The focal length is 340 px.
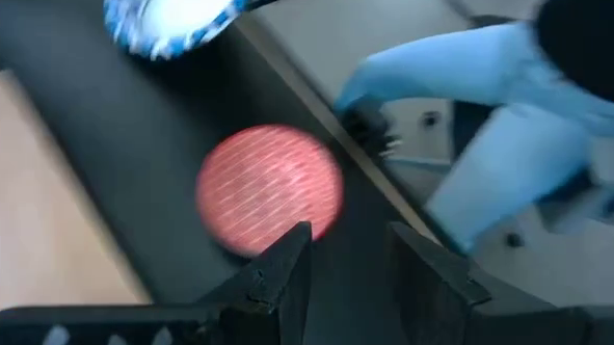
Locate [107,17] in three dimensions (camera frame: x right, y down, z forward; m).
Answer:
(-0.228, -0.178, 0.393)

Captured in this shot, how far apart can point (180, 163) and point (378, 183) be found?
21.3 centimetres

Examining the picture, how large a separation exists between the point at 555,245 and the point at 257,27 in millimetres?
1494

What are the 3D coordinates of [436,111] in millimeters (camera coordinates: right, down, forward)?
(591, -276, 1510)

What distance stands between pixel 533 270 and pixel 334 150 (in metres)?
1.291

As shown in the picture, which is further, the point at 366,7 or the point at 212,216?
the point at 366,7

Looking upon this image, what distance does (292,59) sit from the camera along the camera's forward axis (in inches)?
17.16

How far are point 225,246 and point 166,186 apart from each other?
0.083 m

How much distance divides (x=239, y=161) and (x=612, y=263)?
5.703 ft

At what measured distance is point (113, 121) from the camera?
34.8 cm

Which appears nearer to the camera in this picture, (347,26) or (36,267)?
(36,267)

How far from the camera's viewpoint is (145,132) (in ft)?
1.150

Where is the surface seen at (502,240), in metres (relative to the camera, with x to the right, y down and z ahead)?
(0.778, 0.271, 1.299)

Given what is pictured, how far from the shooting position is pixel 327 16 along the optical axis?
5.642ft

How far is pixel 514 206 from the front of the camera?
68.4 centimetres

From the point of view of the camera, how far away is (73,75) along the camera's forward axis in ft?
1.187

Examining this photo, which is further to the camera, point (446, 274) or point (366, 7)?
point (366, 7)

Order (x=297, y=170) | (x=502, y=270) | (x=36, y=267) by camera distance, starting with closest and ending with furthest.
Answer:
(x=36, y=267) → (x=297, y=170) → (x=502, y=270)

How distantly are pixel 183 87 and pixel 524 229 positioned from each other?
1.448m

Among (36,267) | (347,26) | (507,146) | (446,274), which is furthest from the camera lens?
(347,26)

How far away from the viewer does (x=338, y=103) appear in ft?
1.373

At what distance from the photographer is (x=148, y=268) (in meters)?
0.296

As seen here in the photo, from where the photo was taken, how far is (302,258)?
0.082 m
